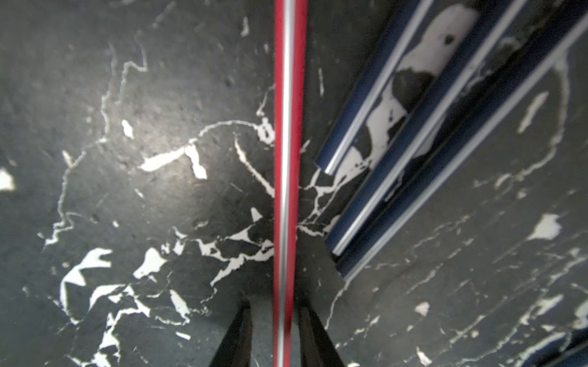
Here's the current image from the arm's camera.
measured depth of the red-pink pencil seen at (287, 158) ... 66 mm
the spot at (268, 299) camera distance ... 89 mm
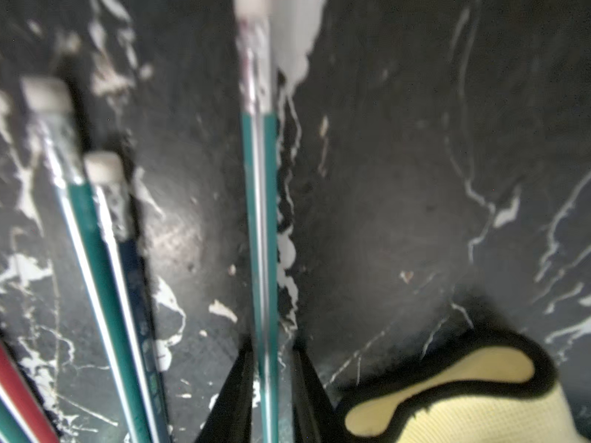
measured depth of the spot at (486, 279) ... 81 mm
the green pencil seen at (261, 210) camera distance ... 60 mm
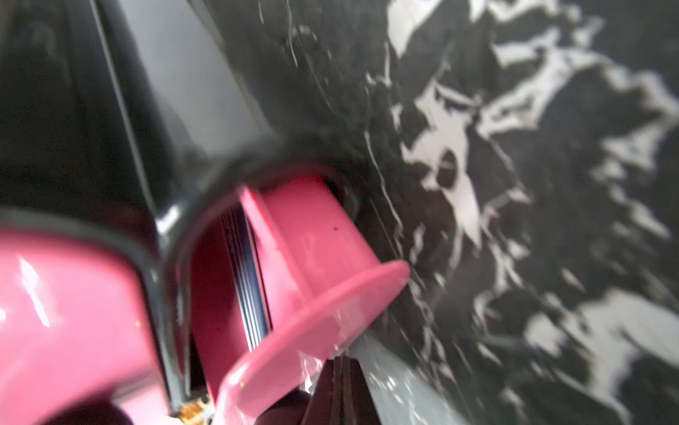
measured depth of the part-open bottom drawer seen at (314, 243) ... 72 mm
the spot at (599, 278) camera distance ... 49 mm
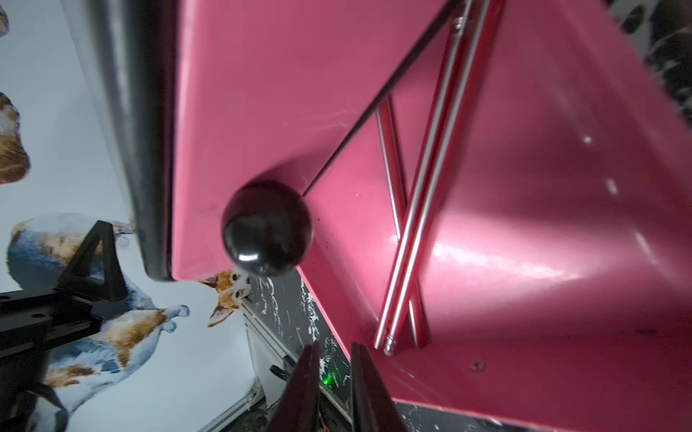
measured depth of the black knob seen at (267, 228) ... 73 mm
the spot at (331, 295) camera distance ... 182 mm
